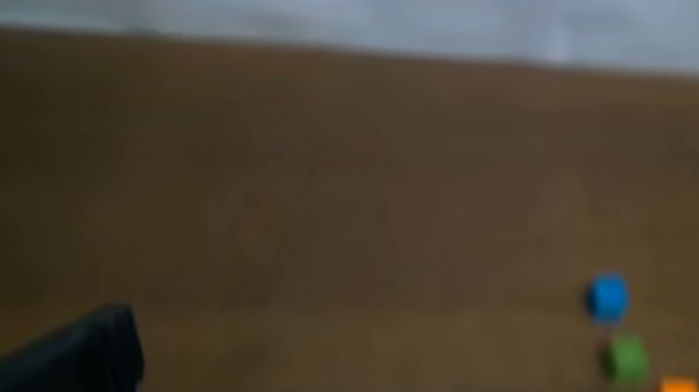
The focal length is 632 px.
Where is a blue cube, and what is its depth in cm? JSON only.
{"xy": [606, 298], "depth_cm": 57.9}
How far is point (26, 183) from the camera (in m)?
0.596
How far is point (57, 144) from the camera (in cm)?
63.7
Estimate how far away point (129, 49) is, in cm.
76.6
